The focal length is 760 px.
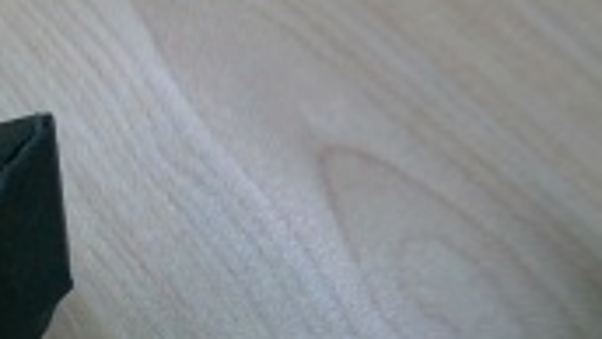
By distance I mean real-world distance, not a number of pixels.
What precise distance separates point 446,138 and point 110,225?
0.056 metres

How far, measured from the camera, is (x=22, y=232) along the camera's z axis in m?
0.081

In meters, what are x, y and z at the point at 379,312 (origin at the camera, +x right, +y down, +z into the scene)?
(0.012, 0.021, 0.115)

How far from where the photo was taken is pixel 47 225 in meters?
0.088

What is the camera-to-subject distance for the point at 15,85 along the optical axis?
0.131 m

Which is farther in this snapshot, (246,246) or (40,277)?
(246,246)

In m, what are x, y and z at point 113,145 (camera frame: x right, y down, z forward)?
(-0.031, -0.004, 0.126)

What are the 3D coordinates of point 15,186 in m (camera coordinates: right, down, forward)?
(-0.029, 0.002, 0.080)

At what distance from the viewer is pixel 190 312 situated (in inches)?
4.53

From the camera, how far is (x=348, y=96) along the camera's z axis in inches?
5.14

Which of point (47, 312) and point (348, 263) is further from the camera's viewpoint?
point (348, 263)

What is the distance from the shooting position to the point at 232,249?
11.9cm

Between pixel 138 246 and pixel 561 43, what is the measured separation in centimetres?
8.2

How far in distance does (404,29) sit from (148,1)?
0.047 metres

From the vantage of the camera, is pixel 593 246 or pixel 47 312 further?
pixel 593 246

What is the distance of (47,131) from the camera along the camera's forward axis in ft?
0.287

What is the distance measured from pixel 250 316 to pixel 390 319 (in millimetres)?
21

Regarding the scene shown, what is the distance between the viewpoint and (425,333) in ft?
0.373

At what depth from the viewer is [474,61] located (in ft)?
0.438
